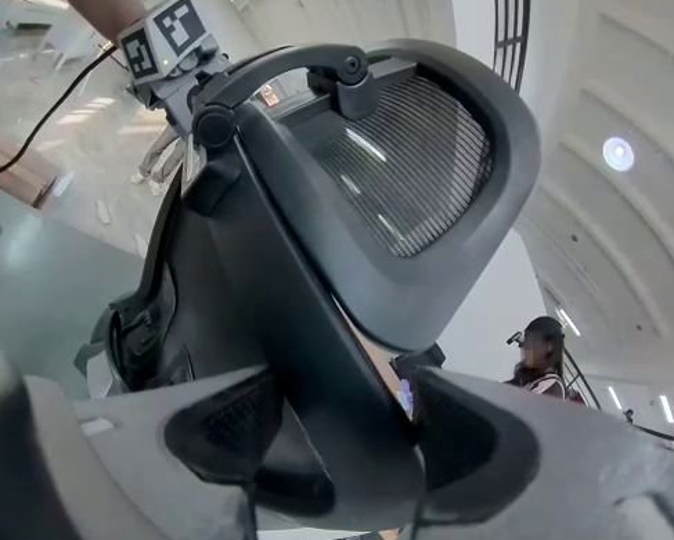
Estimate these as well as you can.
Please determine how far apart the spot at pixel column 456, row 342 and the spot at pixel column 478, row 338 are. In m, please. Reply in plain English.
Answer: The straight-line distance between the spot at pixel column 456, row 342 and the spot at pixel column 478, row 338 is 0.360 m.
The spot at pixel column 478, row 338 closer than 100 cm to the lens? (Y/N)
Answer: N
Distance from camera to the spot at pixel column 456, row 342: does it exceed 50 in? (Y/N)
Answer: Y
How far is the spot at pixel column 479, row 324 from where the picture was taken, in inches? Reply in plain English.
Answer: The camera sees the spot at pixel column 479, row 324 at a depth of 110.9 in.
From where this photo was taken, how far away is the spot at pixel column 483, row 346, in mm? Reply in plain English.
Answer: The spot at pixel column 483, row 346 appears at a camera distance of 2687 mm.
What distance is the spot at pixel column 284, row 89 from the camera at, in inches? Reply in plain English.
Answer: From where the picture was taken, the spot at pixel column 284, row 89 is about 176.2 in away.
